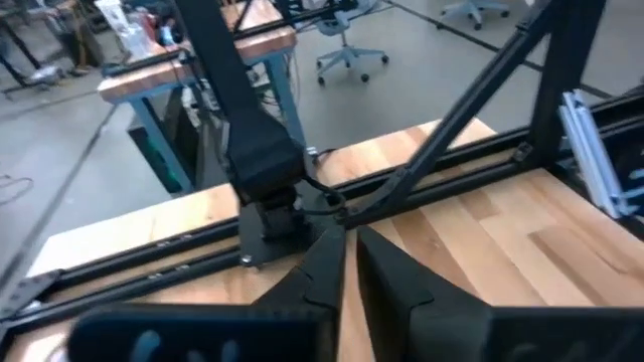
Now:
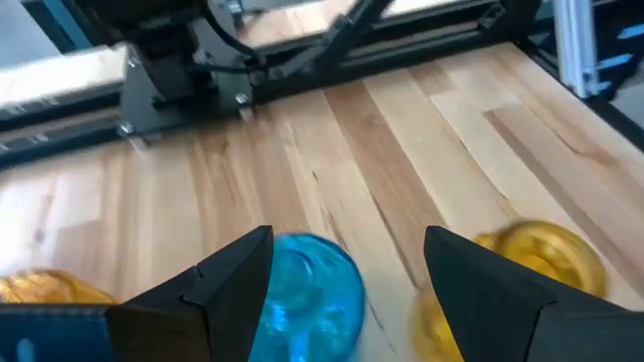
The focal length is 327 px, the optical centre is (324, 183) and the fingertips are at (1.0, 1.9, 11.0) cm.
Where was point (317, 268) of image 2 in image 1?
out of view
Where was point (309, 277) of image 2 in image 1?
out of view
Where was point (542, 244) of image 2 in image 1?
out of view
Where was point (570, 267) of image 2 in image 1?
out of view
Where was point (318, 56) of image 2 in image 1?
[385, 197]
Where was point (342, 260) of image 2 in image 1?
out of view
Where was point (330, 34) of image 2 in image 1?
[394, 180]
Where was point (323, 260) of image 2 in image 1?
out of view
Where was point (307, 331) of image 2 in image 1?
out of view
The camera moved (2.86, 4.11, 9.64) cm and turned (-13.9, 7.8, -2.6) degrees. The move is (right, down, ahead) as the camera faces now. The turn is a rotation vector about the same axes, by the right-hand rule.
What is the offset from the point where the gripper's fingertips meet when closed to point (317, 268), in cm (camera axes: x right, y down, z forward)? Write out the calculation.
In image 1: out of view, so can't triangulate
Estimated depth ≈ 12.9 cm
Right of the camera = (x - centre x) * depth / focal length = (317 - 324) * 12.9 / 327 = -0.3 cm
Down from the camera = (y - centre y) * depth / focal length = (268 - 183) * 12.9 / 327 = 3.4 cm
From the fingertips = (right, down, depth) - fingertips = (-0.3, 3.4, 12.9) - (1.0, 1.9, 11.0) = (-1.3, 1.5, 1.9) cm
Between the fingers? no
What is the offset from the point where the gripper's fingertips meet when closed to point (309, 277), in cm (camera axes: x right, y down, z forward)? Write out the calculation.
In image 1: out of view, so can't triangulate
Estimated depth ≈ 12.7 cm
Right of the camera = (x - centre x) * depth / focal length = (309 - 324) * 12.7 / 327 = -0.6 cm
Down from the camera = (y - centre y) * depth / focal length = (277 - 183) * 12.7 / 327 = 3.7 cm
From the fingertips = (right, down, depth) - fingertips = (-0.6, 3.7, 12.7) - (1.0, 1.9, 11.0) = (-1.6, 1.8, 1.7) cm
Between the fingers? no
